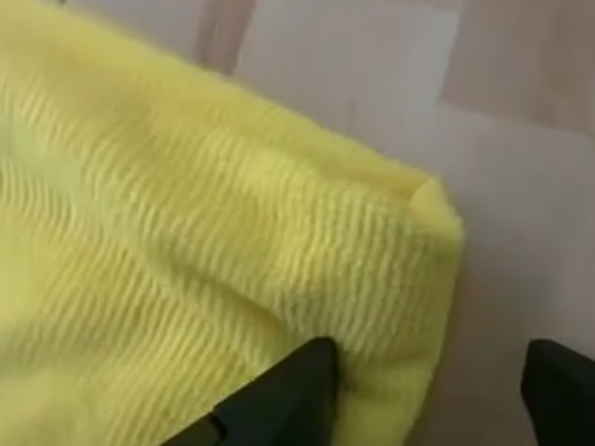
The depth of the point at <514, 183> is 8.5 centimetres.
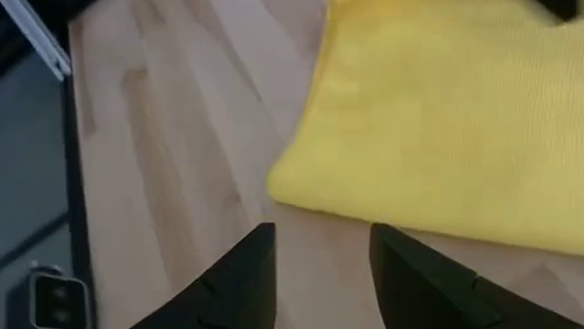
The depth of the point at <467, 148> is 24.8 centimetres.
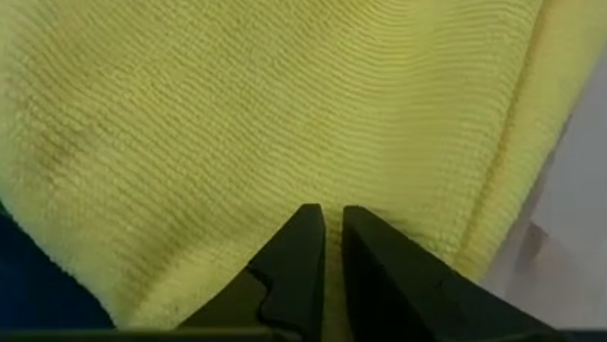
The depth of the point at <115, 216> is 10.9 centimetres.
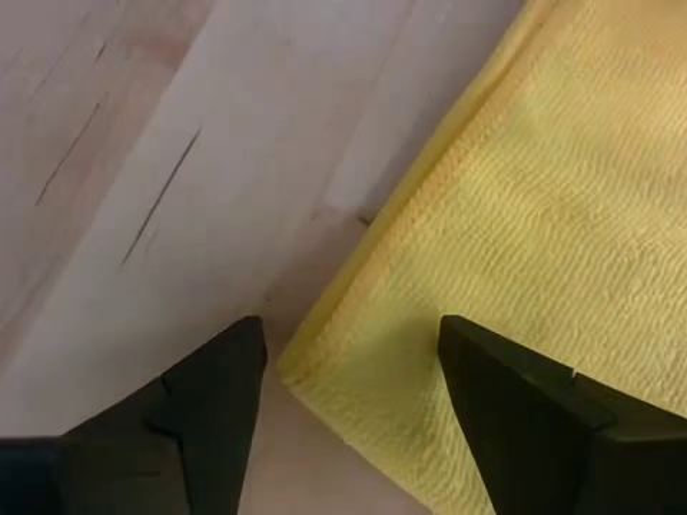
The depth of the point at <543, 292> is 11.8 centimetres.
